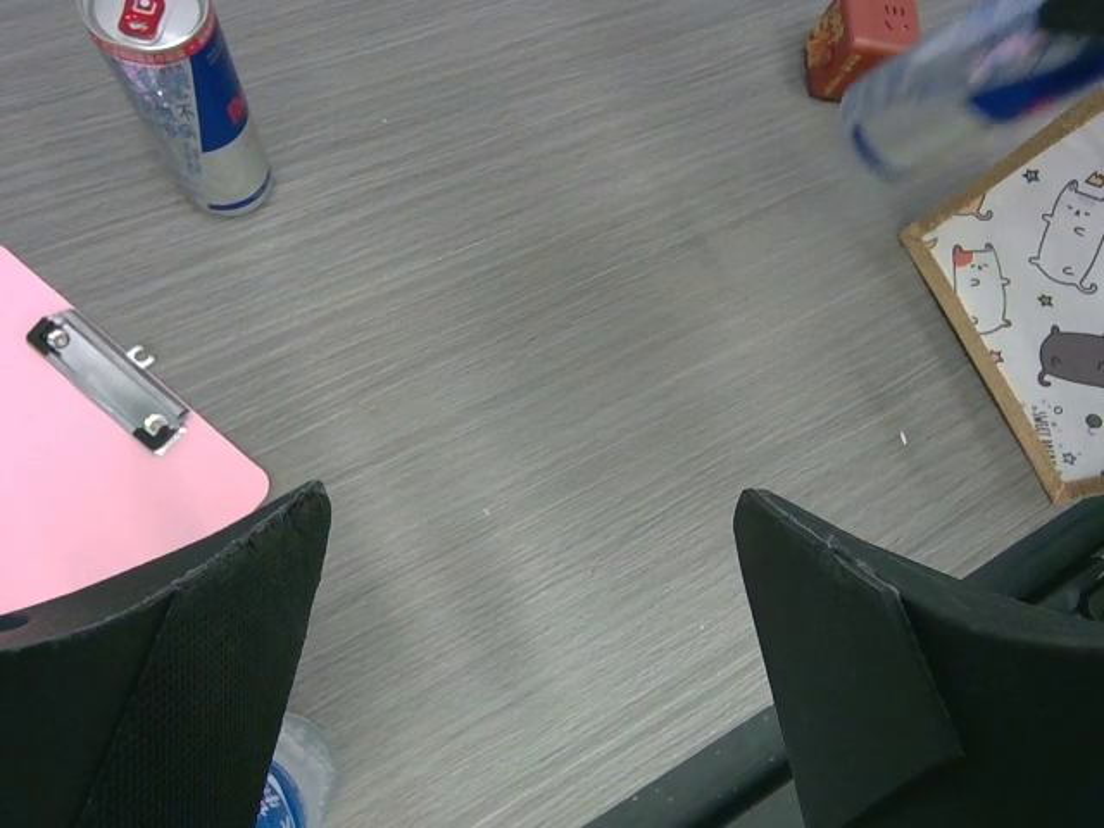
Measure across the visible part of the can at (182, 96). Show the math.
Actual size ≈ 5.2 cm
Edges: (140, 118), (236, 70)
Apparent size = √((236 - 140)² + (118 - 70)²) = 107 px
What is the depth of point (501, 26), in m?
0.480
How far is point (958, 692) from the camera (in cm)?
7.3
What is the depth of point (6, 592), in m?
0.336
